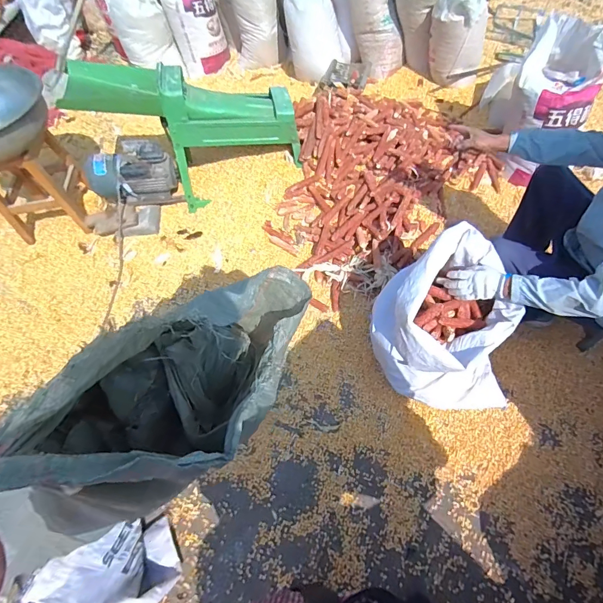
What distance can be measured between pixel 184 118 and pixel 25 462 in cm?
163.8

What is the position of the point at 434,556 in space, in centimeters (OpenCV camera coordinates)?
(40.1, 75.9, 112.5)

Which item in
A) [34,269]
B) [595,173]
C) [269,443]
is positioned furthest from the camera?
[34,269]

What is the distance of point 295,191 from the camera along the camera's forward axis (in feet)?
6.166

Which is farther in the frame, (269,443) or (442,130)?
(442,130)

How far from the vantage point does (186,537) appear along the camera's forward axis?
1.254 m

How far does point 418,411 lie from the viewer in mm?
1342

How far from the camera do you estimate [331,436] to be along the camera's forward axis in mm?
1341

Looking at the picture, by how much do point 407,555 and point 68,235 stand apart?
6.808 feet

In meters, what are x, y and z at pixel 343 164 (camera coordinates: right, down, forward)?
(0.209, -0.658, 1.801)

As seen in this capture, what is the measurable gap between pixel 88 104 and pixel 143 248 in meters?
0.634

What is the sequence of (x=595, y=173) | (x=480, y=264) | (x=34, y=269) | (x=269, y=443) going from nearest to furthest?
(x=480, y=264)
(x=269, y=443)
(x=595, y=173)
(x=34, y=269)

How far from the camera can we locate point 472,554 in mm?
1109

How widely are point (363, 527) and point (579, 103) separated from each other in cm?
187.1

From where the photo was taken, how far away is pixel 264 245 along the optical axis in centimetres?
186.0

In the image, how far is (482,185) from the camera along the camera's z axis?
1848mm

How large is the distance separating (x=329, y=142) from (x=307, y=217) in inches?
14.56

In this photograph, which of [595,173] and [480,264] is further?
[595,173]

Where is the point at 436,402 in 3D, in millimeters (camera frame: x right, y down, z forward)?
(484, 358, 1327)

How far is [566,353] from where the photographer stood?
54.08 inches

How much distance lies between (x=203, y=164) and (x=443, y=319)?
1.524 metres

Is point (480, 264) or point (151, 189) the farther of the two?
point (151, 189)

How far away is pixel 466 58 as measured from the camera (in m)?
2.257
